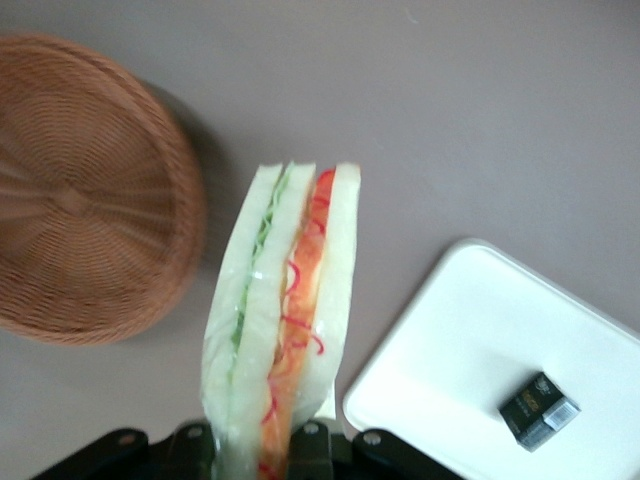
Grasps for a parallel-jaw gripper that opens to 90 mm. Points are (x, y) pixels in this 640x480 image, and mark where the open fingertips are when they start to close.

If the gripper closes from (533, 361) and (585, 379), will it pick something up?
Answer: No

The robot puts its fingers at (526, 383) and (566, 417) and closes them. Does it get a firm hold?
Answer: Yes

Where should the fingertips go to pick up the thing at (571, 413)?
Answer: [[504, 432], [560, 381]]

